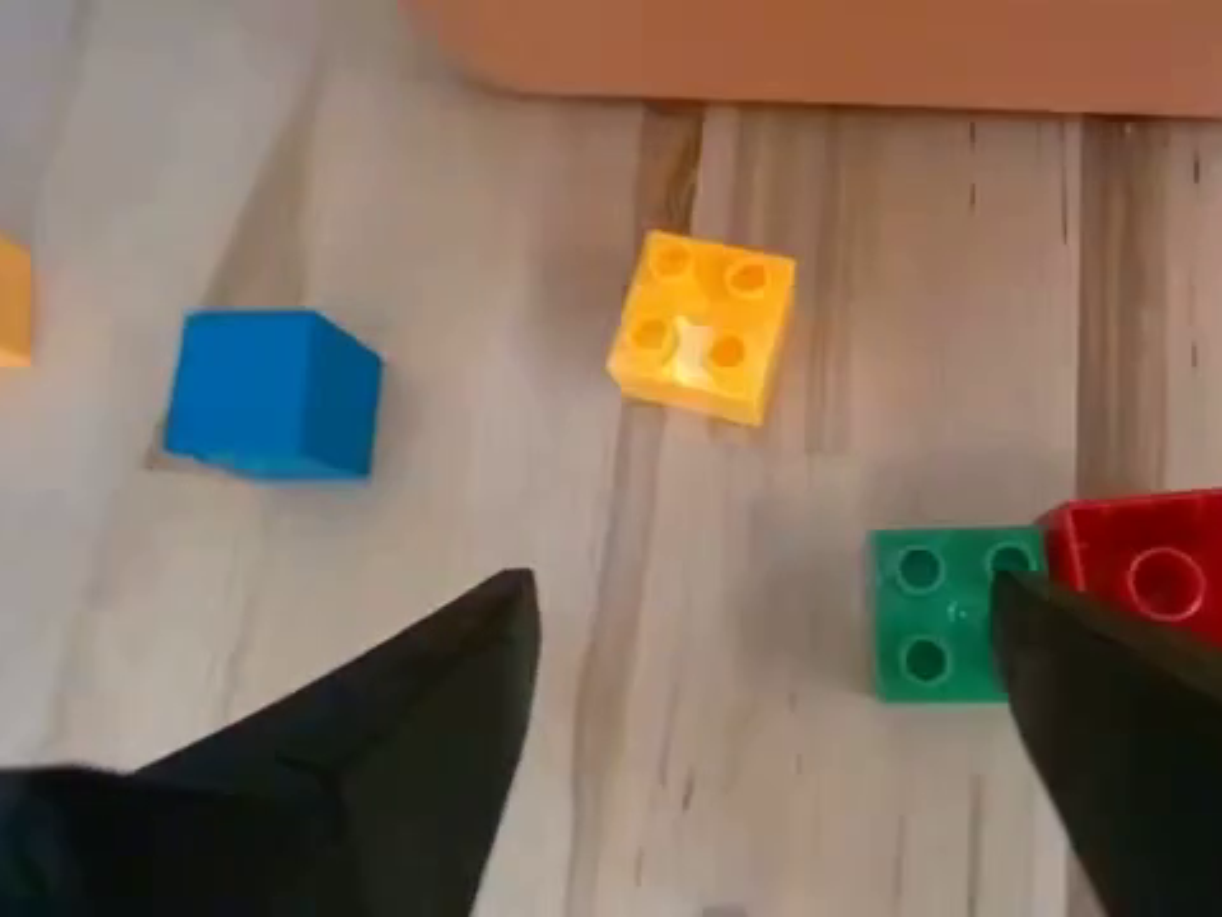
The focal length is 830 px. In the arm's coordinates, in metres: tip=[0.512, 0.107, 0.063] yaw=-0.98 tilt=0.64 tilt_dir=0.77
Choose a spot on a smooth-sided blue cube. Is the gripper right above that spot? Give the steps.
Smooth-sided blue cube: at (278, 380)
Where the gripper would land: (790, 633)
Error right in the image ≈ -0.100 m
Error up in the image ≈ 0.047 m
Image right, in the arm's axes = (cos(yaw), sin(yaw)) = (cos(-0.98), sin(-0.98)) = (0.557, -0.830)
Image up, in the arm's axes = (-sin(yaw), cos(yaw)) = (0.830, 0.557)
Move = error right × image right + error up × image up = -0.100 × (0.557, -0.830) + 0.047 × (0.830, 0.557) = (-0.017, 0.109) m
New position = tip + move = (0.512, 0.107) + (-0.017, 0.109) = (0.495, 0.216) m
Distance to move = √((-0.017)² + 0.109²) = 0.110 m
Lined up (within 0.02 m)? 0.110 ≥ 0.02, so no
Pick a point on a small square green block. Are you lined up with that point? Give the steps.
Small square green block: at (933, 564)
Where the gripper would land: (790, 633)
Error right in the image ≈ 0.027 m
Error up in the image ≈ 0.011 m
Image right, in the arm's axes = (cos(yaw), sin(yaw)) = (cos(-0.98), sin(-0.98)) = (0.557, -0.830)
Image up, in the arm's axes = (-sin(yaw), cos(yaw)) = (0.830, 0.557)
Move = error right × image right + error up × image up = 0.027 × (0.557, -0.830) + 0.011 × (0.830, 0.557) = (0.024, -0.016) m
New position = tip + move = (0.512, 0.107) + (0.024, -0.016) = (0.536, 0.091) m
Distance to move = √(0.024² + (-0.016)²) = 0.029 m
Lined up (within 0.02 m)? 0.029 ≥ 0.02, so no
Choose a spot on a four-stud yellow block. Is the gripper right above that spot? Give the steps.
Four-stud yellow block: at (709, 301)
Where the gripper would land: (790, 633)
Error right in the image ≈ -0.014 m
Error up in the image ≈ 0.064 m
Image right, in the arm's axes = (cos(yaw), sin(yaw)) = (cos(-0.98), sin(-0.98)) = (0.557, -0.830)
Image up, in the arm's axes = (-sin(yaw), cos(yaw)) = (0.830, 0.557)
Move = error right × image right + error up × image up = -0.014 × (0.557, -0.830) + 0.064 × (0.830, 0.557) = (0.045, 0.047) m
New position = tip + move = (0.512, 0.107) + (0.045, 0.047) = (0.557, 0.154) m
Distance to move = √(0.045² + 0.047²) = 0.065 m
Lined up (within 0.02 m)? 0.065 ≥ 0.02, so no
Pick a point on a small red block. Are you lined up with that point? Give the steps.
Small red block: at (1154, 551)
Where the gripper would land: (790, 633)
Error right in the image ≈ 0.065 m
Error up in the image ≈ 0.012 m
Image right, in the arm's axes = (cos(yaw), sin(yaw)) = (cos(-0.98), sin(-0.98)) = (0.557, -0.830)
Image up, in the arm's axes = (-sin(yaw), cos(yaw)) = (0.830, 0.557)
Move = error right × image right + error up × image up = 0.065 × (0.557, -0.830) + 0.012 × (0.830, 0.557) = (0.046, -0.047) m
New position = tip + move = (0.512, 0.107) + (0.046, -0.047) = (0.558, 0.060) m
Distance to move = √(0.046² + (-0.047)²) = 0.066 m
Lined up (within 0.02 m)? 0.066 ≥ 0.02, so no
